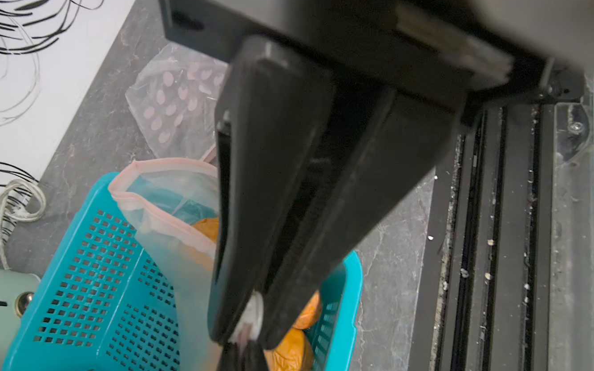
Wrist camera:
Input: Is it more than 20 centimeters from the camera to pixel (173, 326)? Return a boolean.
Output: True
Input: Tell me the distance from the viewpoint to pixel (85, 210). Measure in centimetres.
Output: 34.5 centimeters
Input: Pixel (583, 145) — depth? Measure in centimetres.
Output: 37.0 centimeters
Input: How far is pixel (583, 145) away from pixel (173, 326)? Measure in centimetres.
Output: 49.9 centimeters
Input: Say the depth of pixel (588, 96). Measure in centimetres.
Output: 38.9 centimeters
Input: What depth would a depth sensor at the camera report for pixel (355, 186)? Measure in centimetres.
Output: 7.9 centimeters
Input: Which of pixel (252, 20) and pixel (175, 348) is at the front, depth-wise?
Output: Pixel (252, 20)
Input: What is the distance between pixel (175, 348) and pixel (252, 20), measured point to point? Measure in centimetres.
Output: 39.9 centimeters
